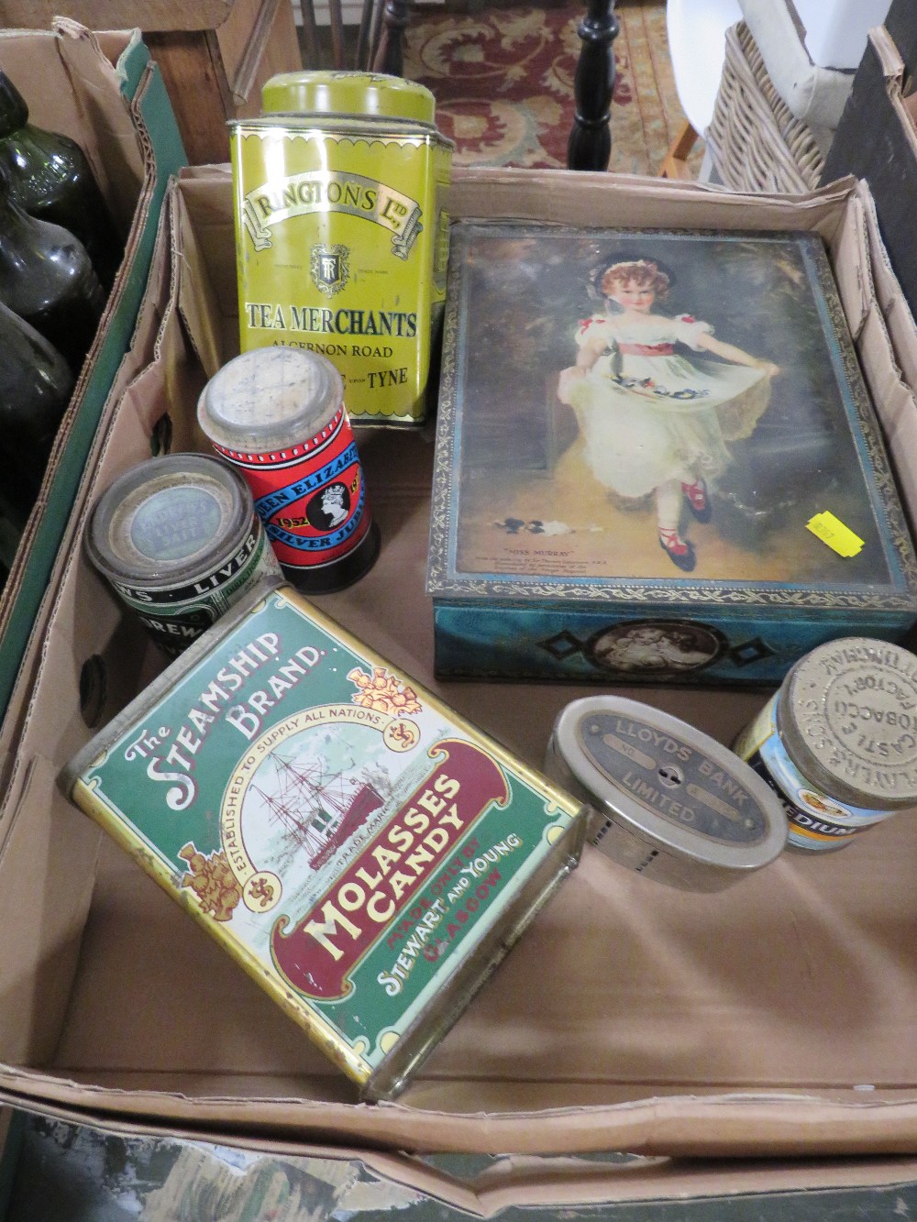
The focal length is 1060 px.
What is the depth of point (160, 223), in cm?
45.5
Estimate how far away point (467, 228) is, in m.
0.481
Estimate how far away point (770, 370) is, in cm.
43.5
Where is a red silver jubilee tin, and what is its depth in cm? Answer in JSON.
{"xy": [296, 462], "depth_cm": 37.6}
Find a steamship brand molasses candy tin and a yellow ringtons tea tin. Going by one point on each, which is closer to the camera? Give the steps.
Steamship brand molasses candy tin: pixel (329, 828), depth ≈ 33.1 cm
Yellow ringtons tea tin: pixel (345, 231), depth ≈ 42.5 cm
Comparison: 33.1 < 42.5
Closer: steamship brand molasses candy tin
